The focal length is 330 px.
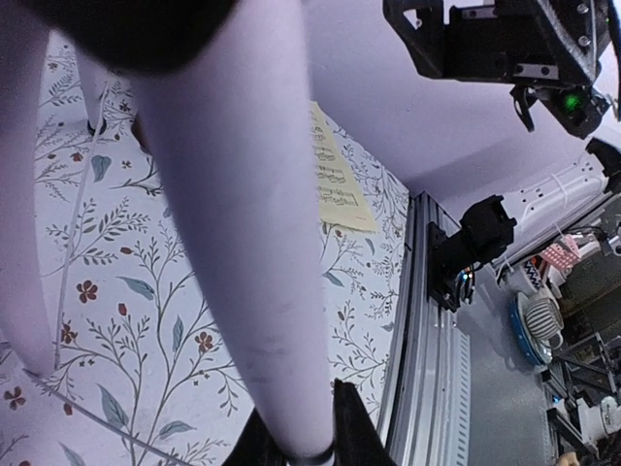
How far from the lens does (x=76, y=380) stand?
160 millimetres

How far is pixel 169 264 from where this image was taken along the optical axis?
0.253 meters

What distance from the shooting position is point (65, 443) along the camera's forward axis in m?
0.132

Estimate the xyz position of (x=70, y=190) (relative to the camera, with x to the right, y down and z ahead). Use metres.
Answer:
(-0.197, -0.031, 0.225)

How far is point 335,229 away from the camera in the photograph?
0.421 meters

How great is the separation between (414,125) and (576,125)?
421mm

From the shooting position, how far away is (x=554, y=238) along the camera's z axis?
0.641 meters

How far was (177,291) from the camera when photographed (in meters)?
0.245

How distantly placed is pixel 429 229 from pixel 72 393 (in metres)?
0.594

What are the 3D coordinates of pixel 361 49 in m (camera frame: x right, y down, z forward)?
(0.107, -0.356, 0.589)

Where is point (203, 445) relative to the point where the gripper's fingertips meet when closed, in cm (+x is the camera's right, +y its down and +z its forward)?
(-7.2, 9.7, 9.2)

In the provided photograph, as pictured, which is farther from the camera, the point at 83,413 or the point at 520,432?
the point at 520,432

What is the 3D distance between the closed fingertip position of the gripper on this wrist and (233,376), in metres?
0.162

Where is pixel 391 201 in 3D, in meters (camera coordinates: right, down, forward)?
(0.150, -0.048, 0.577)

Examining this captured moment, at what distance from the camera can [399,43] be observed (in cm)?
55.8

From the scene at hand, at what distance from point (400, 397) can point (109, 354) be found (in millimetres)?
291

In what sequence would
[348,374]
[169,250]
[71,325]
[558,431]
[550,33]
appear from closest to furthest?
[550,33]
[71,325]
[169,250]
[348,374]
[558,431]

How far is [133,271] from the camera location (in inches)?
9.02

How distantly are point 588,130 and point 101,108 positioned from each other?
0.491 meters

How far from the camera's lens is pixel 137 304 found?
217 millimetres

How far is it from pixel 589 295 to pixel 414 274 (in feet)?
17.071

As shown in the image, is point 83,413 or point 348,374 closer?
point 83,413

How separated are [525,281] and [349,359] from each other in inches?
25.40

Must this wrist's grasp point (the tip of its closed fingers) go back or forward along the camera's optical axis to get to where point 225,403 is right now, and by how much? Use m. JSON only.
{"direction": "forward", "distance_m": 0.121}

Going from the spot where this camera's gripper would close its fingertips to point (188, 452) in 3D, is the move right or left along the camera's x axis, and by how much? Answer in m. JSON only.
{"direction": "left", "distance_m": 0.080}

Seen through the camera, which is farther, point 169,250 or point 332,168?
point 332,168

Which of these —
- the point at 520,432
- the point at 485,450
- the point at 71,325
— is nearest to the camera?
the point at 71,325
